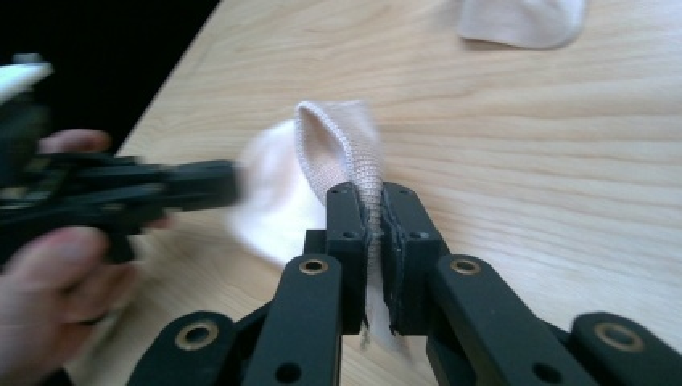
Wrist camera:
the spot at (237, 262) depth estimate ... 8.8 inches
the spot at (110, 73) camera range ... 20.5 inches
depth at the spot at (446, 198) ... 6.4 inches
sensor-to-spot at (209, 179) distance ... 7.9 inches
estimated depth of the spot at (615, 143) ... 5.3 inches
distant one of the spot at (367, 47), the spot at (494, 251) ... the spot at (367, 47)
